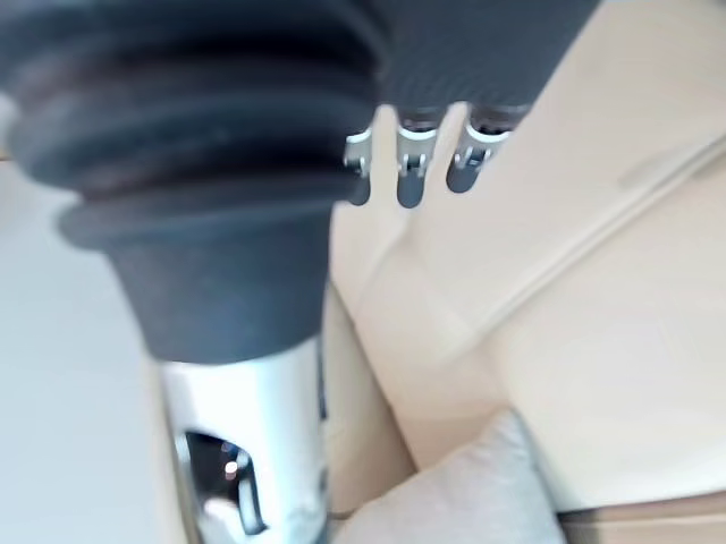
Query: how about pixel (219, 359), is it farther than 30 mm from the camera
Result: Yes
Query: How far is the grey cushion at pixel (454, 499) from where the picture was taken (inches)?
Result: Roughly 13.8 in.
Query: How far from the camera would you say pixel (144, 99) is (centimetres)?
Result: Estimated at 4.6 cm.
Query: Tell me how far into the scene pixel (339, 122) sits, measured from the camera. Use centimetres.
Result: 5.6 cm or so.
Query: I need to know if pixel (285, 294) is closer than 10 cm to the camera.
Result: Yes
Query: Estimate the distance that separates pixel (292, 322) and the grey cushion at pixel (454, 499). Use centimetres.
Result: Best guess: 37.2 cm.
